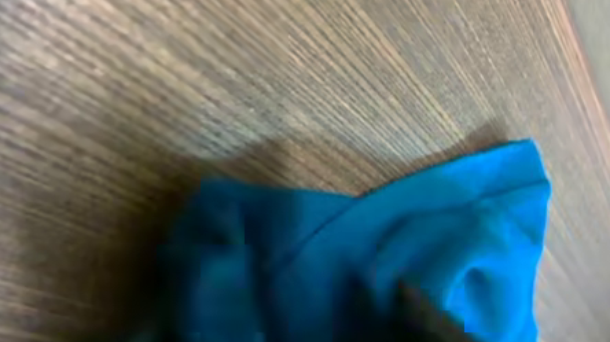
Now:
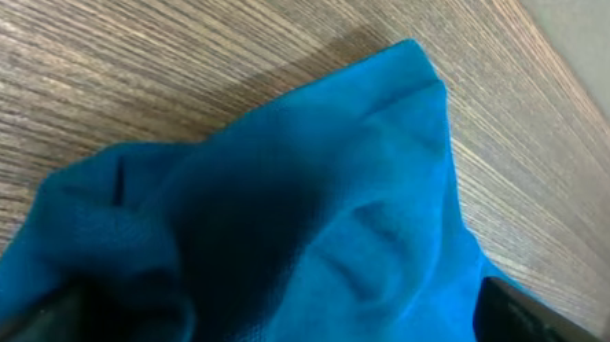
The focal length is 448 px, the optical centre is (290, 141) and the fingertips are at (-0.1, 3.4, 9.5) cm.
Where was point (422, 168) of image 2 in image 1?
[519, 251]
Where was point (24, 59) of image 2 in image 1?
[271, 115]
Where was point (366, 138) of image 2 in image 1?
[477, 217]
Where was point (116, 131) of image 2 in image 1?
[312, 182]
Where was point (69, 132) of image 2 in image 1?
[283, 178]
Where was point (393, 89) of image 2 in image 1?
[508, 181]
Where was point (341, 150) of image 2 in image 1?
[458, 224]
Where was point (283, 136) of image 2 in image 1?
[417, 205]
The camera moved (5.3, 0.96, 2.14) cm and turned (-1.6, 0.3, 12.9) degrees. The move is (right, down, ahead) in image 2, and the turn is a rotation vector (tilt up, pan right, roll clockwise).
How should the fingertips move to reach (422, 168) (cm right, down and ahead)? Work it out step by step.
Match in image 1: (519, 251)
Lens distortion: small
Corrected for the turn = (519, 251) rotated by (1.6, -0.3, -12.9) degrees = (532, 185)
Shift in x = 532 - 422 = 110 px
Pixels from centre = 532 - 290 = 242 px
Depth = (focal length · move right - pixels from centre · move ahead) / shift = (448 · 5.3 - 242 · 2.14) / 110 = (2374.4 - 517.88) / 110 = 1856.52 / 110 = 16.9 cm
Right of the camera = (x - centre x) · depth / focal length = (422 - 290) · 16.9 / 448 = 5.0 cm
Down from the camera = (y - centre y) · depth / focal length = (168 - 141) · 16.9 / 448 = 1.0 cm
From the fingertips = (right, down, depth) - fingertips = (5.0, 1.0, 16.9) - (-0.1, 3.4, 9.5) = (5.1, -2.4, 7.4) cm
Would closing now pinch that exact spot? no
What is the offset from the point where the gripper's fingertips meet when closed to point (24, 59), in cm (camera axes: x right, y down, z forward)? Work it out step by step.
Match in image 1: (271, 115)
Lens distortion: small
Corrected for the turn = (271, 115) rotated by (1.6, -0.3, -12.9) degrees = (262, 108)
Shift in x = 262 - 24 = 238 px
Pixels from centre = 262 - 290 = -28 px
Depth = (focal length · move right - pixels from centre · move ahead) / shift = (448 · 5.3 - (-28) · 2.14) / 238 = (2374.4 - (-59.92)) / 238 = 2434.32 / 238 = 10.2 cm
Right of the camera = (x - centre x) · depth / focal length = (24 - 290) · 10.2 / 448 = -6.1 cm
Down from the camera = (y - centre y) · depth / focal length = (59 - 141) · 10.2 / 448 = -1.9 cm
From the fingertips = (right, down, depth) - fingertips = (-6.1, -1.9, 10.2) - (-0.1, 3.4, 9.5) = (-6.0, -5.3, 0.7) cm
Would closing now pinch that exact spot? no
